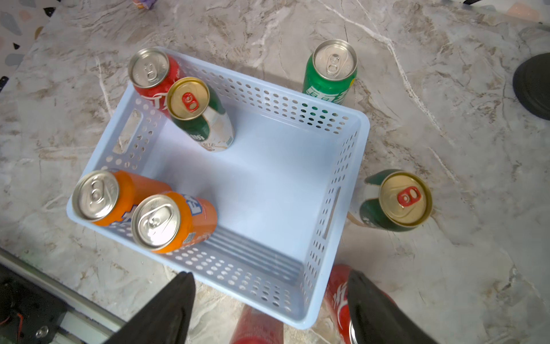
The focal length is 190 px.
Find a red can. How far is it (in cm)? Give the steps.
Pixel: (153, 68)
Edges: (143, 97), (172, 57)
Size in the image = √((172 - 143)² + (97 - 57)²) = 49 px
Real size ≈ 6.2 cm
Distance = focal length × real size / size in the image = 190 × 6.2 / 49 = 24.0 cm
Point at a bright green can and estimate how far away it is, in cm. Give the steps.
Pixel: (331, 67)
Edges: (307, 61), (355, 77)
Size in the image = √((355 - 307)² + (77 - 61)²) = 51 px
Real size ≈ 6.1 cm
Distance = focal length × real size / size in the image = 190 × 6.1 / 51 = 22.7 cm
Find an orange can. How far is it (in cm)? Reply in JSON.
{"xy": [174, 220], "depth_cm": 20.8}
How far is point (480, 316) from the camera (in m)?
0.28
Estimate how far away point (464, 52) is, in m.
0.35
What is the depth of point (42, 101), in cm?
38.3
